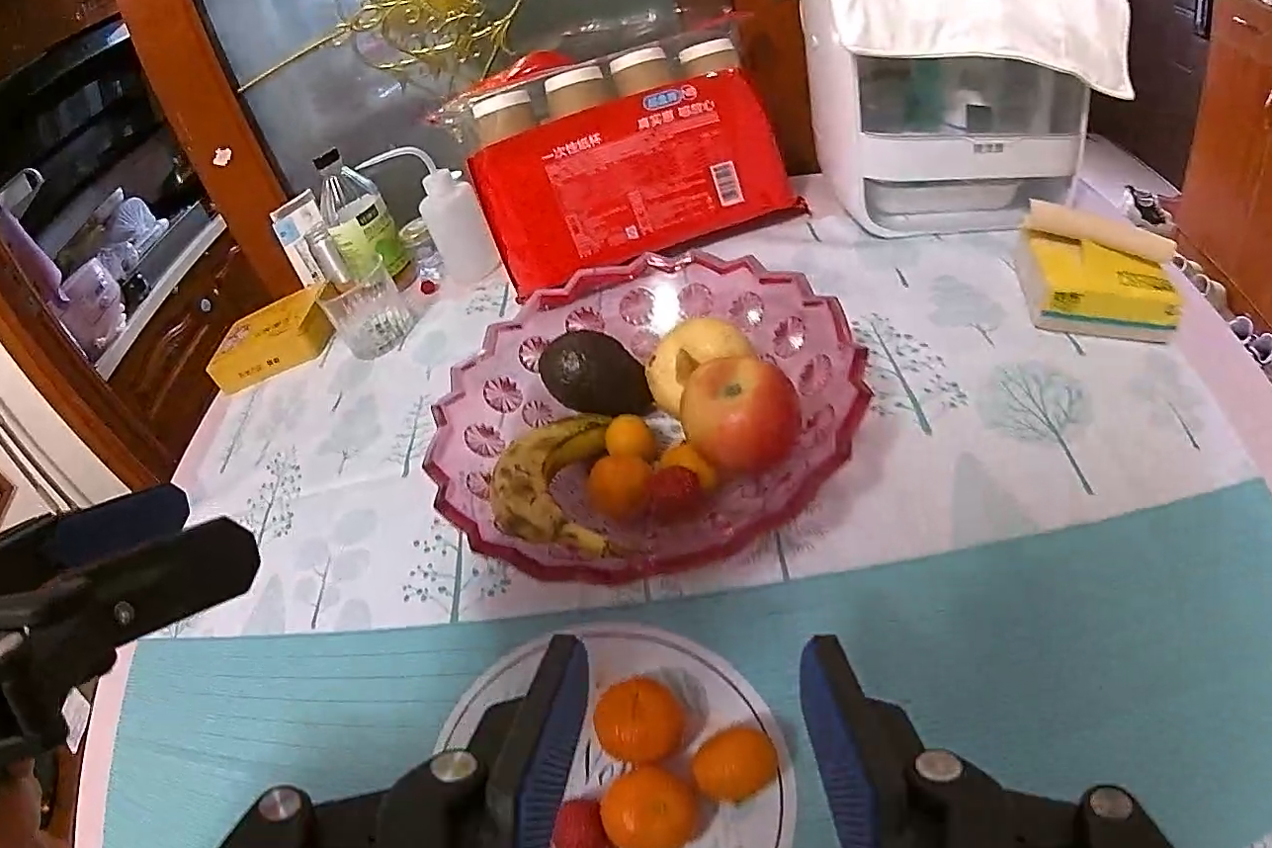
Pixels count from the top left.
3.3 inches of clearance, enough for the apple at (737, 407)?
yes

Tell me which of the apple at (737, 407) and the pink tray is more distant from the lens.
pink tray

